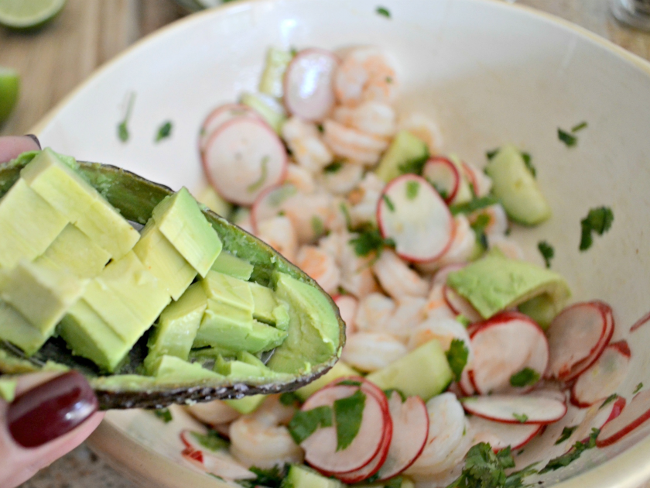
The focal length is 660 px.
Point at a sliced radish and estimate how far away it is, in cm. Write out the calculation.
Location: (515, 408)
Opposite edges: (462, 405), (566, 410)
Apparent size = sqrt((566 - 462)**2 + (410 - 405)**2) = 104 px
True size ~ 3.0 cm
Distance from the camera = focal length * true size / apparent size = 660 * 3.0 / 104 = 19.0 cm
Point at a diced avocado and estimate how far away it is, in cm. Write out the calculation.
Location: (508, 284)
Opposite edges: (447, 278), (570, 292)
Apparent size = sqrt((570 - 447)**2 + (292 - 278)**2) = 124 px
True size ~ 4.1 cm
Distance from the camera = focal length * true size / apparent size = 660 * 4.1 / 124 = 21.8 cm
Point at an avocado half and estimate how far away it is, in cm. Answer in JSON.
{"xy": [55, 352], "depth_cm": 15.0}
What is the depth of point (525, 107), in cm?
26.2
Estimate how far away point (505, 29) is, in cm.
26.2
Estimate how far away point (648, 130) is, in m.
0.220
